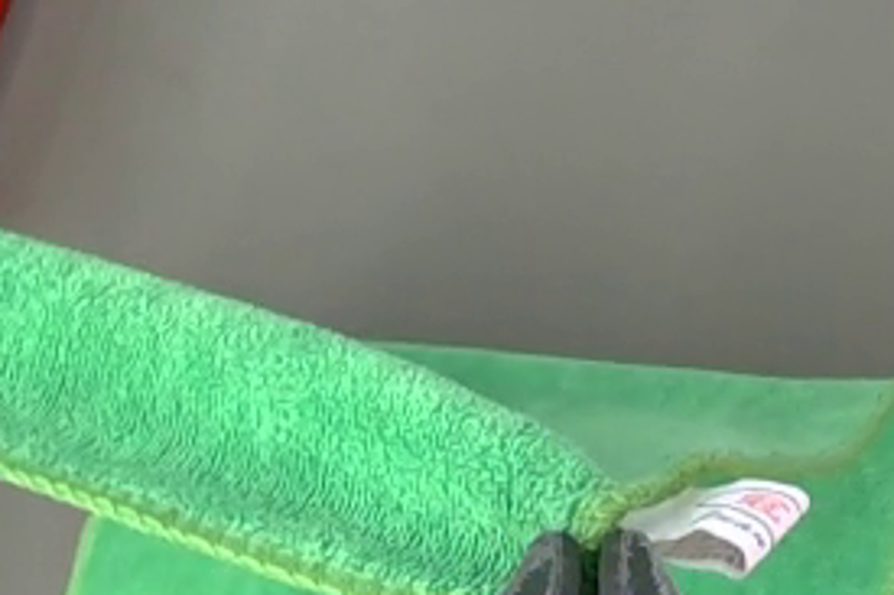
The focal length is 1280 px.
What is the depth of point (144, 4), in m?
0.55
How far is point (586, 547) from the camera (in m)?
0.15
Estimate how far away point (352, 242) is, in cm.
46.9
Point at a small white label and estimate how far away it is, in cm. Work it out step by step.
Location: (726, 531)
Opposite edges: (715, 489), (715, 570)
Span in pixels = 570 − 489 = 81 px
True span ≈ 1.1 cm
Distance from the camera = focal length × true span / span in pixels = 1280 × 1.1 / 81 = 17.4 cm
